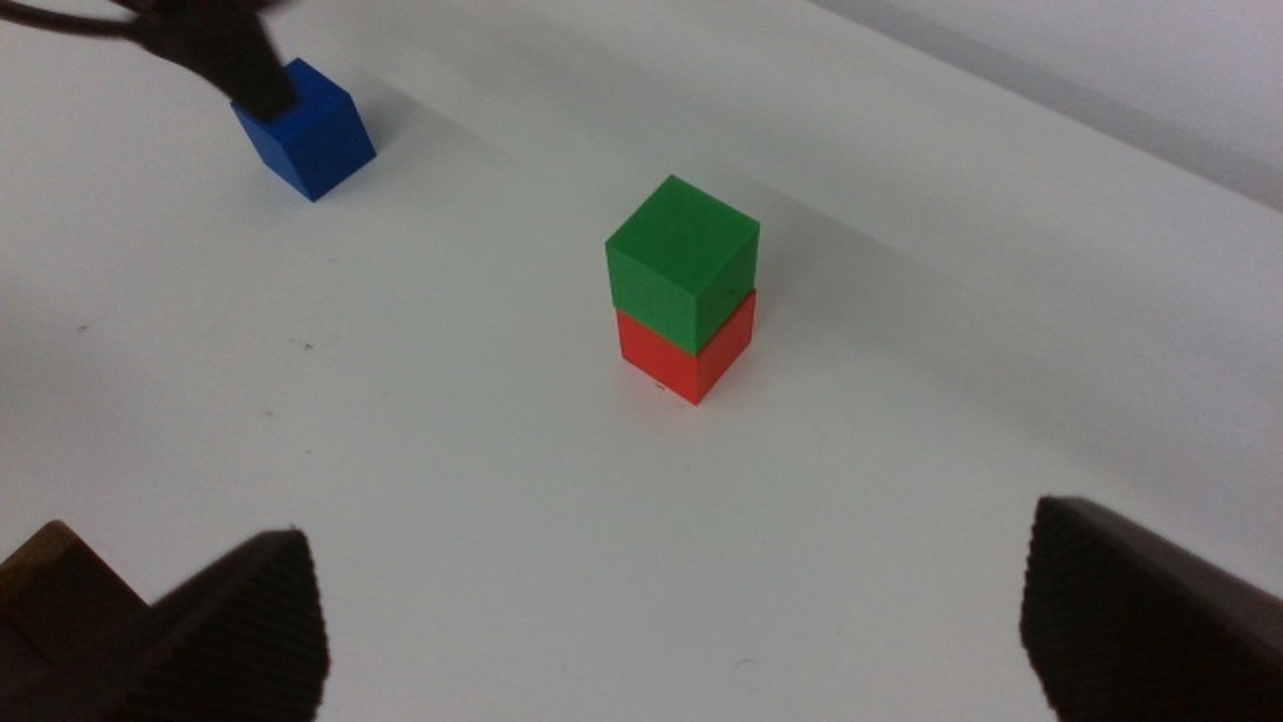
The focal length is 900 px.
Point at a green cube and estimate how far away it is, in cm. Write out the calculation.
Pixel: (684, 247)
Edge pixels: (643, 322), (719, 201)
Size in pixels = √((719 − 643)² + (322 − 201)²) = 143 px
Actual size ≈ 6.6 cm
Depth = focal length × actual size / size in pixels = 900 × 6.6 / 143 = 41.5 cm
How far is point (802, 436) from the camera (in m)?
0.454
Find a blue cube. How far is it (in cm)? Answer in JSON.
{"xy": [313, 147], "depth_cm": 51.4}
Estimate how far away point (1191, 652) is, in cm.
9.2
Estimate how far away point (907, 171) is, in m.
0.536
